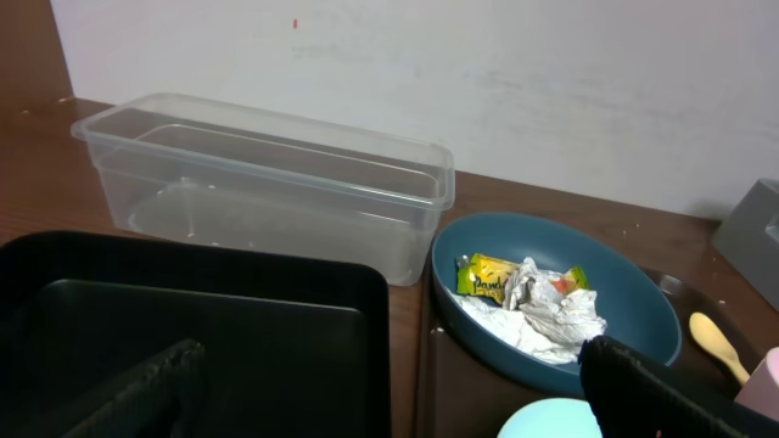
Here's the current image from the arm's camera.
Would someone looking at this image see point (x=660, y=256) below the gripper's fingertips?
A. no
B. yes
A.
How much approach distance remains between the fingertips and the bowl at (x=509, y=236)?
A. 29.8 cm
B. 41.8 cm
A.
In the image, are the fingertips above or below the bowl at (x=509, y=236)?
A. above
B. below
B.
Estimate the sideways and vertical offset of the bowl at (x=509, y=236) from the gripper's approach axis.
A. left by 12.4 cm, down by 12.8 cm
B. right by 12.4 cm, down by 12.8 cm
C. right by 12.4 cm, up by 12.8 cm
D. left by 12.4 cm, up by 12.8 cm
B.
